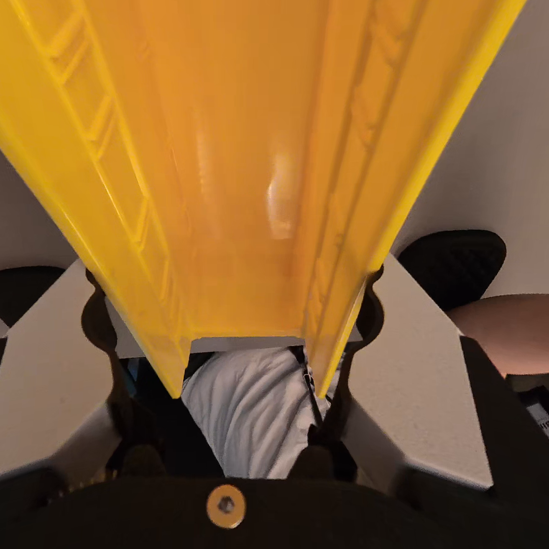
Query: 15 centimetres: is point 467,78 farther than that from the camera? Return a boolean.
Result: False
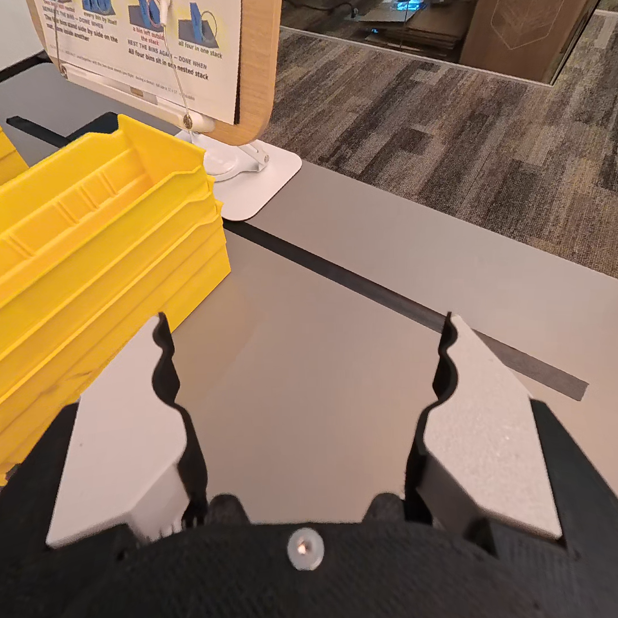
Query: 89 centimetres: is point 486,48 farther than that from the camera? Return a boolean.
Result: True
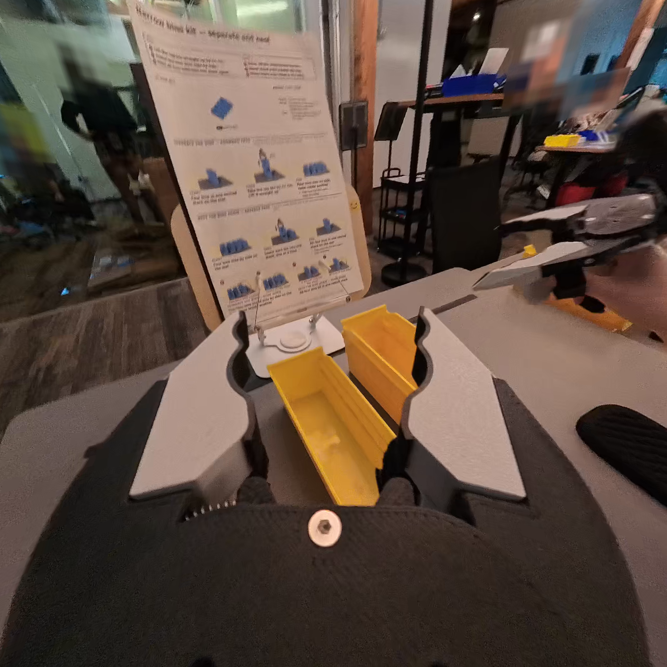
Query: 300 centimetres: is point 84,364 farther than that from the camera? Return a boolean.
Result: False
